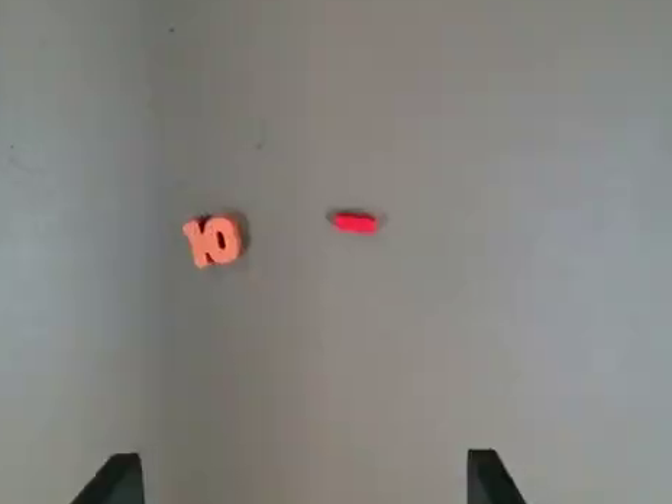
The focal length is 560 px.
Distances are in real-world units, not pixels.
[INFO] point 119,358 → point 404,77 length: 32.7 centimeters
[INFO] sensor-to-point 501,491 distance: 11.4 centimeters
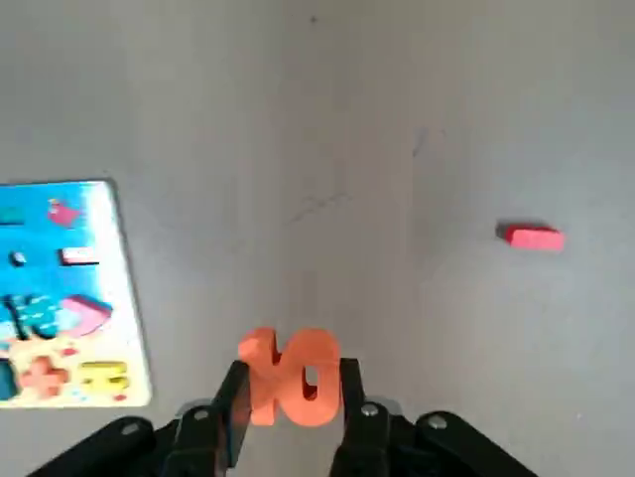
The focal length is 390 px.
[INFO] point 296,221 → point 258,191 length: 3.2 centimeters
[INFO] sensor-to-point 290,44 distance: 23.3 centimeters
